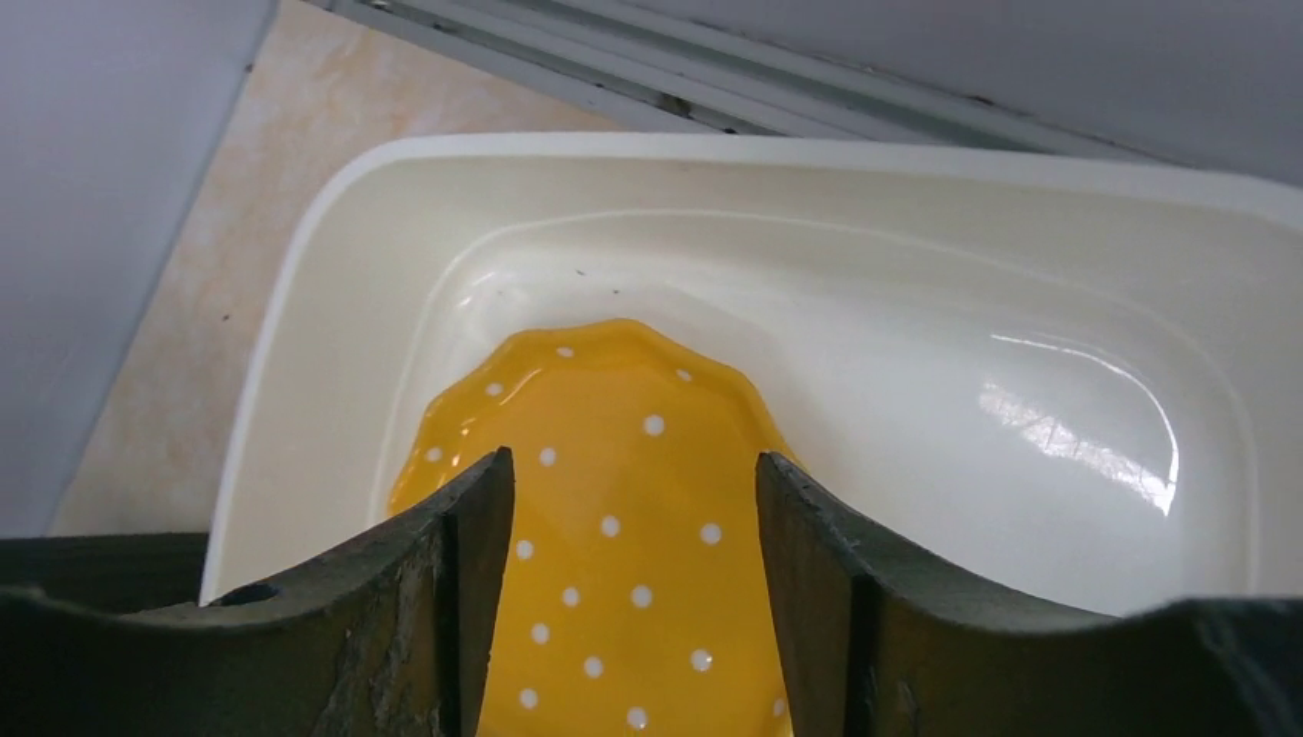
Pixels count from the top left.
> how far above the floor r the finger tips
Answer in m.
0.126
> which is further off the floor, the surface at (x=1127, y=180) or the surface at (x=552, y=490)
surface at (x=1127, y=180)
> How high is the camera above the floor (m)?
0.264
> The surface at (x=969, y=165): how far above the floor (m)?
0.088
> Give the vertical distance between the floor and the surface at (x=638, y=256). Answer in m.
0.018
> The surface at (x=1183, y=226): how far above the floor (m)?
0.087
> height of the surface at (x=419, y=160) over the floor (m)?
0.081
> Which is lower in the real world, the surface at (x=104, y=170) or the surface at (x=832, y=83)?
surface at (x=832, y=83)
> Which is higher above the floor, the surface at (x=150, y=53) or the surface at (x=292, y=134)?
surface at (x=150, y=53)
